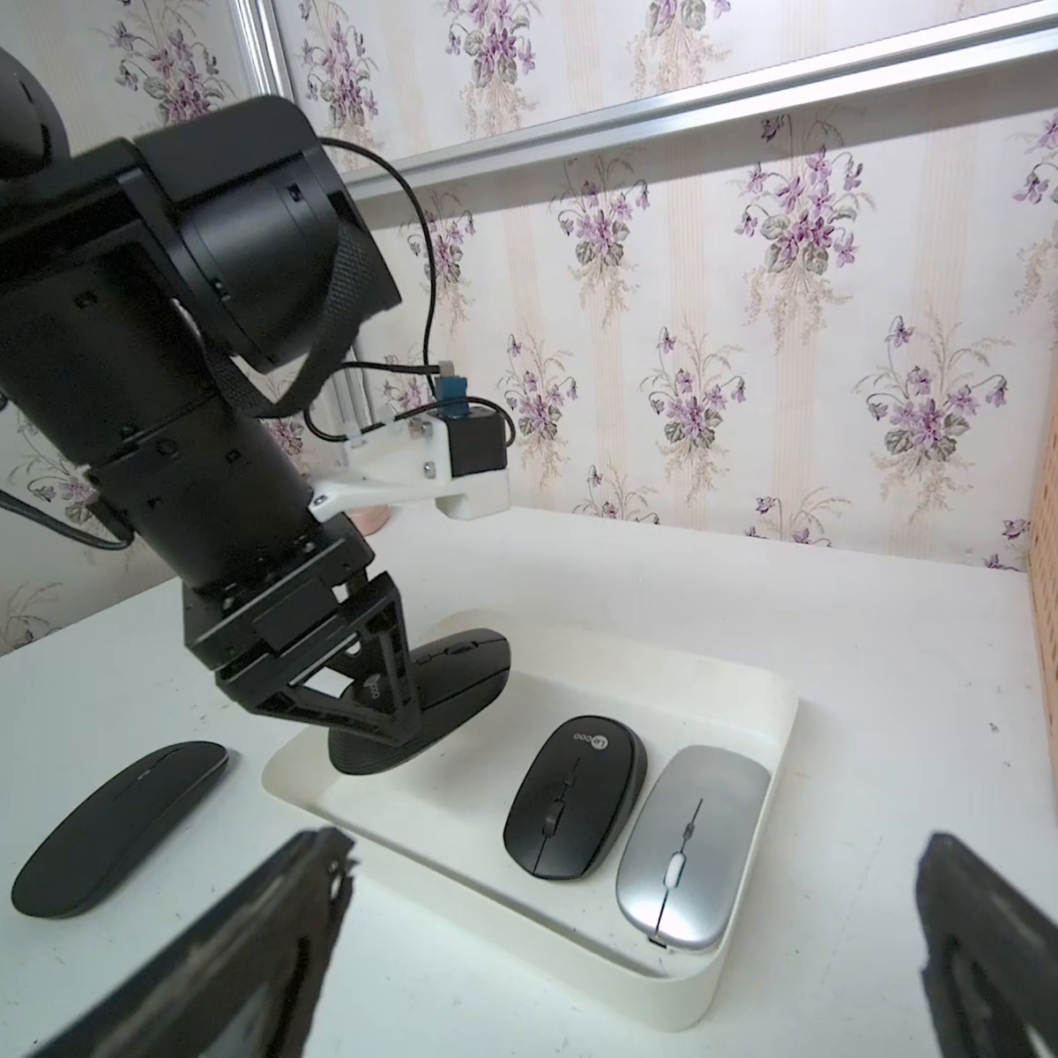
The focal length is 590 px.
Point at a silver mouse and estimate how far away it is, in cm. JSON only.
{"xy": [685, 853], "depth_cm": 28.4}
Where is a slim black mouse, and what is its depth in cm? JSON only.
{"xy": [115, 828], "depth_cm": 33.5}
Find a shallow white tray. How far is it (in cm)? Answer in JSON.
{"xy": [426, 813], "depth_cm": 34.2}
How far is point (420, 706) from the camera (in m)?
0.29
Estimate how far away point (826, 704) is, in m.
0.39
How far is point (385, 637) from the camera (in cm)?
26.2
